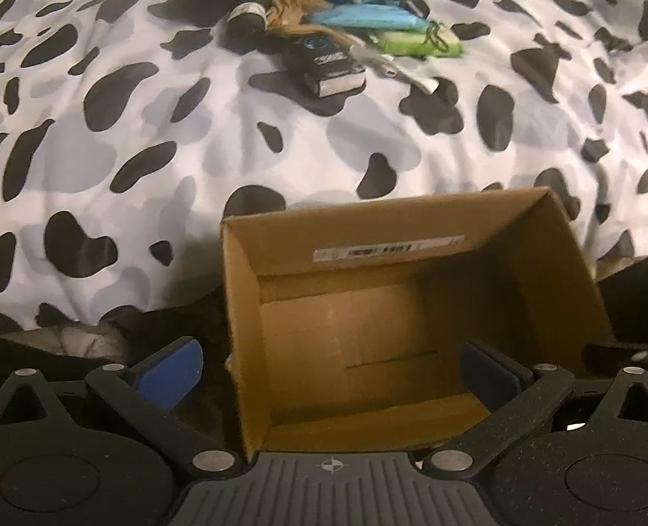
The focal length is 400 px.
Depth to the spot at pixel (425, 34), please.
I'd estimate 37.1 cm.
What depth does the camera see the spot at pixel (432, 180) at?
About 33.9 cm.
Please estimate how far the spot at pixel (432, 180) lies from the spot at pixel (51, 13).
approx 61.0 cm
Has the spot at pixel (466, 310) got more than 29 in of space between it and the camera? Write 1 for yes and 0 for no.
0
